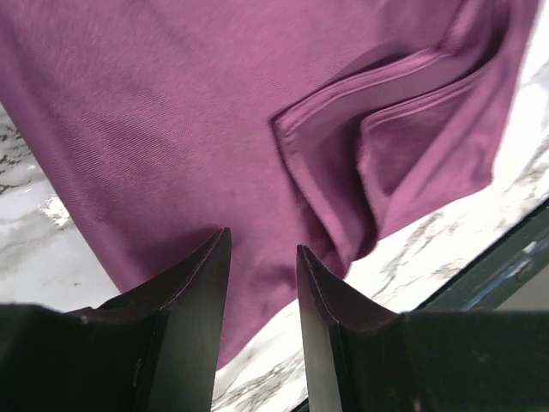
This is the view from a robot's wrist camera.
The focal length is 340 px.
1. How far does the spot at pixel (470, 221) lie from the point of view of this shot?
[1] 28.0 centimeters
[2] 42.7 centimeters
1
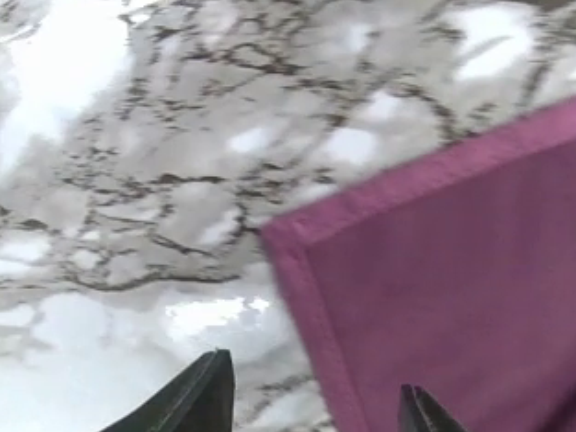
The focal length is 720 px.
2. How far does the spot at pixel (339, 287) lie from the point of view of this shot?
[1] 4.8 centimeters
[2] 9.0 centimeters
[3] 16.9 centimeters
3
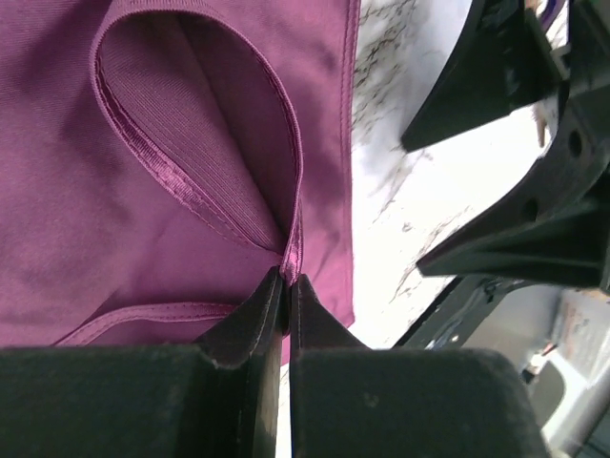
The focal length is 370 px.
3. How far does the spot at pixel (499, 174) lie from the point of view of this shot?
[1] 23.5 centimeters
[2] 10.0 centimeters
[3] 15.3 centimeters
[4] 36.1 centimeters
4
